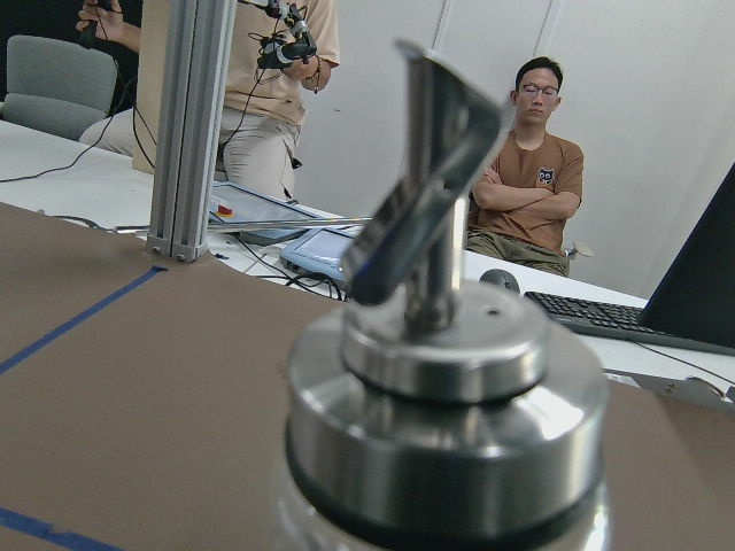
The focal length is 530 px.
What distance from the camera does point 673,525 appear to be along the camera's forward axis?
1.421 ft

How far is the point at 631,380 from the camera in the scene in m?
0.715

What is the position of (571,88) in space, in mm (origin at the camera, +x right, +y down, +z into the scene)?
(863, -789, 2264)

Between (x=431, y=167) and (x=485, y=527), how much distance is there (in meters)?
0.105

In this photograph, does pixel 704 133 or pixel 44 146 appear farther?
pixel 704 133

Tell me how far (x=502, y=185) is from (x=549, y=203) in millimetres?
203

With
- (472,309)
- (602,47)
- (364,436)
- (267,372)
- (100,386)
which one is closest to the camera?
(364,436)

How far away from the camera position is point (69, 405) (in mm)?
399

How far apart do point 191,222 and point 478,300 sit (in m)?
0.513

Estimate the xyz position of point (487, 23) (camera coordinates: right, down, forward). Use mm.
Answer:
(497, -1049, 2224)

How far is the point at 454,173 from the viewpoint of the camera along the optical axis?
0.153 m

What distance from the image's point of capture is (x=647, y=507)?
44.5 cm

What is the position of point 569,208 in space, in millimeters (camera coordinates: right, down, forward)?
(774, -253, 2055)

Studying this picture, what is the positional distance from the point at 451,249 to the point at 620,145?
8.080ft

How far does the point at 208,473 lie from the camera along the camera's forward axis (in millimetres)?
372

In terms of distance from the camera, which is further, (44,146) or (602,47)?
(602,47)

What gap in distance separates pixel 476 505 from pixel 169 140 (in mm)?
560

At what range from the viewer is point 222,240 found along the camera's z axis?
3.305 feet

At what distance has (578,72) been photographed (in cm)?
224.1

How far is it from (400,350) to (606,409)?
50.3 centimetres

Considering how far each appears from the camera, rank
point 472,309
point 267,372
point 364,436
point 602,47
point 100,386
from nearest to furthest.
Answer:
point 364,436 < point 472,309 < point 100,386 < point 267,372 < point 602,47

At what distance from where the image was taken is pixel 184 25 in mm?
552

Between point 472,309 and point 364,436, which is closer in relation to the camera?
point 364,436
